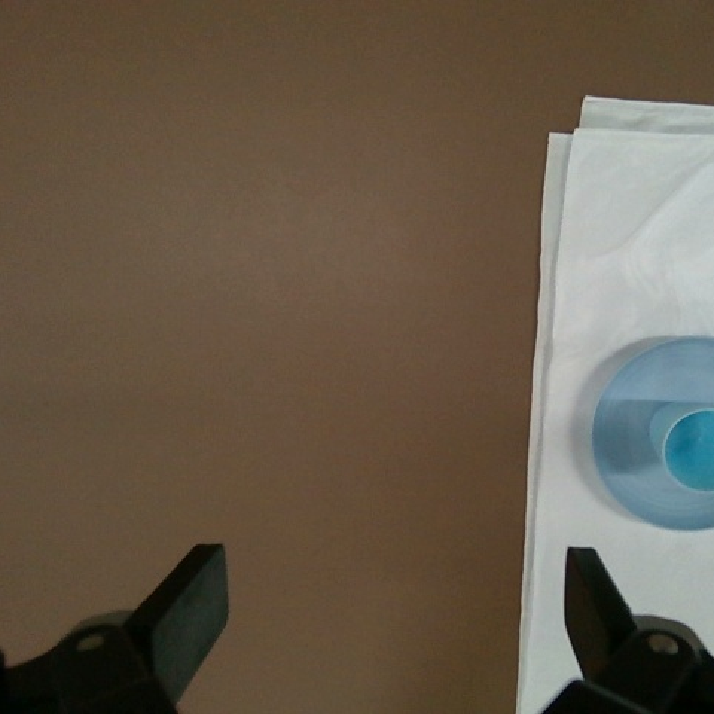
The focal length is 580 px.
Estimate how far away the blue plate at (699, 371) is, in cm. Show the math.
Actual span ≈ 19.6 cm
Edges: (693, 336), (693, 528)
Span in pixels = 528 - 336 = 192 px
Distance = focal length * actual span / span in pixels = 580 * 19.6 / 192 = 59.2 cm
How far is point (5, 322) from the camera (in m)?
0.625
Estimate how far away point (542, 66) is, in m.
0.557
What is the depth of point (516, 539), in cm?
61.3
